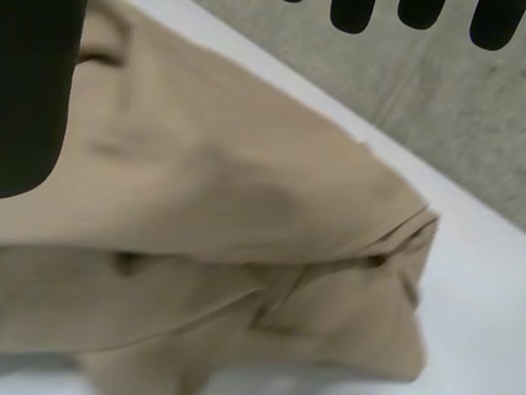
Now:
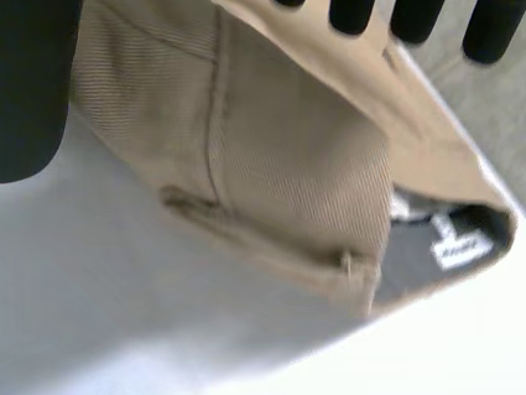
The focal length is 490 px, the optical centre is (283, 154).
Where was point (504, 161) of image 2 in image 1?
[462, 173]
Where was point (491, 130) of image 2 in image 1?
[441, 150]
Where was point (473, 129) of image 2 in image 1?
[426, 155]
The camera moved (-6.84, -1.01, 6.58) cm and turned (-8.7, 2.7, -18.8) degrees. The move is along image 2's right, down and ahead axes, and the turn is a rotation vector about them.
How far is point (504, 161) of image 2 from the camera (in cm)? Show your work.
Match in image 1: (462, 173)
Lens distortion: small
Corrected for the turn = (462, 173) rotated by (8.7, -2.7, 18.8) degrees = (433, 152)
Parallax in x = 433 - 504 = -71 px
Pixels from centre = 433 - 283 = 150 px
Depth = (focal length * move right - pixels from centre * move ahead) / parallax = (490 * (-6.84) - 150 * 6.58) / (-71) = (-3351.6 - 987) / (-71) = -4338.6 / (-71) = 61.1 cm
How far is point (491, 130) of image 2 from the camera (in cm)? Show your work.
Match in image 1: (441, 150)
Lens distortion: small
Corrected for the turn = (441, 150) rotated by (8.7, -2.7, 18.8) degrees = (422, 124)
Parallax in x = 422 - 491 = -69 px
Pixels from centre = 422 - 283 = 139 px
Depth = (focal length * move right - pixels from centre * move ahead) / parallax = (490 * (-6.84) - 139 * 6.58) / (-69) = (-3351.6 - 914.62) / (-69) = -4266.22 / (-69) = 61.8 cm
